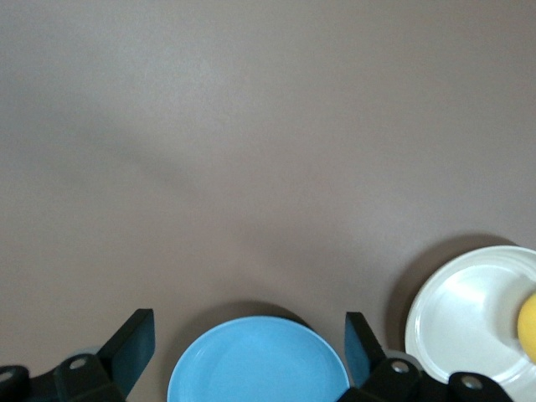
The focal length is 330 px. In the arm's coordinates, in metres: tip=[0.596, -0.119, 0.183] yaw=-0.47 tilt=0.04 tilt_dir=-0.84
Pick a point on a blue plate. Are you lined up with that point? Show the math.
Blue plate: at (260, 368)
Spot straight below the gripper: (254, 244)
Gap right in the image ≈ 0.004 m
Gap up in the image ≈ -0.140 m
Image right, in the arm's axes = (cos(yaw), sin(yaw)) = (cos(-0.47), sin(-0.47)) = (0.892, -0.453)
Image up, in the arm's axes = (-sin(yaw), cos(yaw)) = (0.453, 0.892)
Move = gap right · image right + gap up · image up = 0.004 · (0.892, -0.453) + (-0.140) · (0.453, 0.892) = (-0.060, -0.127) m
Goal = tip + move = (0.596, -0.119) + (-0.060, -0.127) = (0.536, -0.246) m
Distance to move = √((-0.060)² + (-0.127)²) = 0.140 m
Lined up (within 0.02 m)? 0.140 ≥ 0.02, so no
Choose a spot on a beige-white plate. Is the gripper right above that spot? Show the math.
Beige-white plate: at (469, 311)
Spot straight below the gripper: (254, 244)
Gap right in the image ≈ 0.239 m
Gap up in the image ≈ -0.082 m
Image right, in the arm's axes = (cos(yaw), sin(yaw)) = (cos(-0.47), sin(-0.47)) = (0.892, -0.453)
Image up, in the arm's axes = (-sin(yaw), cos(yaw)) = (0.453, 0.892)
Move = gap right · image right + gap up · image up = 0.239 · (0.892, -0.453) + (-0.082) · (0.453, 0.892) = (0.176, -0.181) m
Goal = tip + move = (0.596, -0.119) + (0.176, -0.181) = (0.772, -0.300) m
Distance to move = √(0.176² + (-0.181)²) = 0.252 m
Lined up (within 0.02 m)? 0.252 ≥ 0.02, so no
